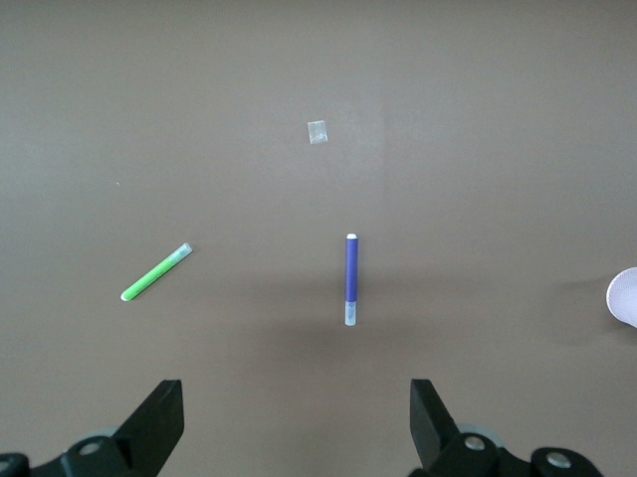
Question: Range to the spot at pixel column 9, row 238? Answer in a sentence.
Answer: Seen from the camera, the spot at pixel column 9, row 238 lies at a depth of 58.7 cm.

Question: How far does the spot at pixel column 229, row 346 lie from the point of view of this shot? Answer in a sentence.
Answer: Measured from the camera, the spot at pixel column 229, row 346 is 58.5 cm away.

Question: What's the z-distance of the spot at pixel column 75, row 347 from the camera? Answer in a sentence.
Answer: The spot at pixel column 75, row 347 appears at a camera distance of 60.5 cm.

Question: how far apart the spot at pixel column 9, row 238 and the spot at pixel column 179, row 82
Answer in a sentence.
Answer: The actual distance between the spot at pixel column 9, row 238 and the spot at pixel column 179, row 82 is close to 35.9 cm.

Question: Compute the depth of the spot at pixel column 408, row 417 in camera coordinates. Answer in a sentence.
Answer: The scene depth at the spot at pixel column 408, row 417 is 58.1 cm.

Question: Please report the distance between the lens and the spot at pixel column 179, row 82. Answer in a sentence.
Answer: The spot at pixel column 179, row 82 appears at a camera distance of 53.7 cm.

